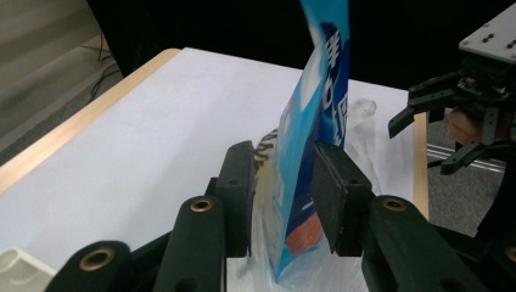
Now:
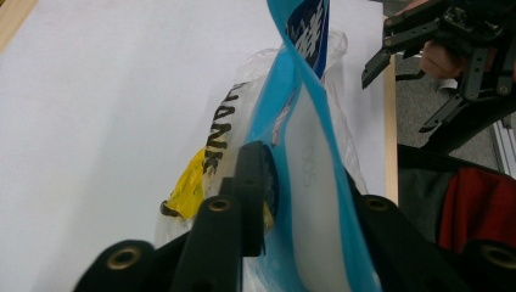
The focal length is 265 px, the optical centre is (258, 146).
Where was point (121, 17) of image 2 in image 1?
[205, 84]
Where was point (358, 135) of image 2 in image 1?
[388, 187]
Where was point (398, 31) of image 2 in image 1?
[420, 95]
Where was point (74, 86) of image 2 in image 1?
[161, 121]
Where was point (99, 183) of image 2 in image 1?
[160, 187]
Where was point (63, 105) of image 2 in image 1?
[151, 132]
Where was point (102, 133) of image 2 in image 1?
[172, 153]
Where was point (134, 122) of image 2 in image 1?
[197, 150]
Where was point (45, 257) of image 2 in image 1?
[104, 234]
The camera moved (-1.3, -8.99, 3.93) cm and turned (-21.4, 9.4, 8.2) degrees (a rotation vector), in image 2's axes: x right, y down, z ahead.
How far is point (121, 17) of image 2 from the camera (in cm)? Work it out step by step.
Same point in image 1: (205, 84)
Lens distortion: small
Without the rotation = (205, 84) rotated by (21.4, -9.4, -8.2) degrees = (124, -29)
Shift in y = -29 - 17 = -46 px
Pixels from centre = -29 - 146 = -175 px
Depth = (focal length * move down - pixels from centre * move ahead) / shift = (265 * (-8.99) - (-175) * 3.93) / (-46) = (-2382.35 - (-687.75)) / (-46) = -1694.6 / (-46) = 36.8 cm
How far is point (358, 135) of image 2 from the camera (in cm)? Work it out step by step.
Same point in image 1: (388, 187)
Lens distortion: small
Without the rotation = (388, 187) rotated by (21.4, -9.4, -8.2) degrees = (337, 72)
Shift in y = 72 - 135 = -63 px
Pixels from centre = 72 - 146 = -74 px
Depth = (focal length * move down - pixels from centre * move ahead) / shift = (265 * (-8.99) - (-74) * 3.93) / (-63) = (-2382.35 - (-290.82)) / (-63) = -2091.53 / (-63) = 33.2 cm
